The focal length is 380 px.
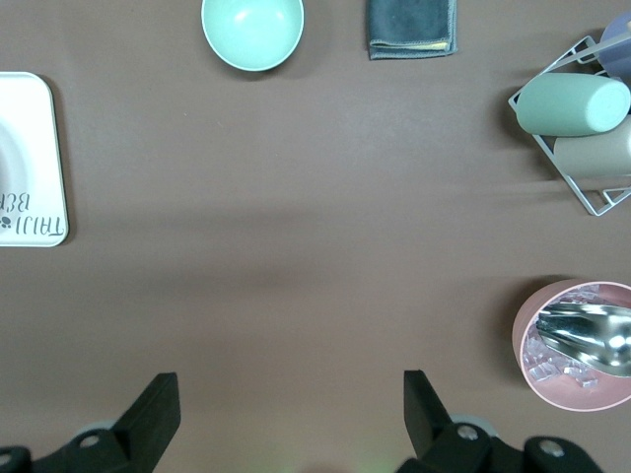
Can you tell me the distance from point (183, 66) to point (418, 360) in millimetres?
594

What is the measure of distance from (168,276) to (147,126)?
9.39 inches

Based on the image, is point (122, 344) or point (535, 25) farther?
point (122, 344)

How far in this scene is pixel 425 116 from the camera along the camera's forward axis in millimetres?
563

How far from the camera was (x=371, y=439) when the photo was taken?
67.1cm

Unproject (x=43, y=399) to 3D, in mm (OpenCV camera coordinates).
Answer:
(-491, 290, 678)

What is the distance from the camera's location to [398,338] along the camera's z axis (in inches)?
24.89

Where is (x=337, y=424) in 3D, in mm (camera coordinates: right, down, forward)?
(35, 327, 667)

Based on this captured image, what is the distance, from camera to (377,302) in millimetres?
621

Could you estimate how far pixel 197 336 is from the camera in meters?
0.64

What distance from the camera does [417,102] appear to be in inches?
22.04

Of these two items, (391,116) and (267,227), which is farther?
(267,227)

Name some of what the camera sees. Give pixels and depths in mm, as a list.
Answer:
- metal scoop (592, 335): 546 mm
- pink bowl (552, 383): 576 mm
- green bowl (252, 29): 543 mm
- dark folded cloth (412, 26): 529 mm

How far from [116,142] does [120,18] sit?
17.8 centimetres

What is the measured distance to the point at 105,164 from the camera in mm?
594

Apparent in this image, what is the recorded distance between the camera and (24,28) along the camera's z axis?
1.836ft

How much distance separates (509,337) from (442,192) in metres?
0.27

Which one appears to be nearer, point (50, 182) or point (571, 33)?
point (571, 33)
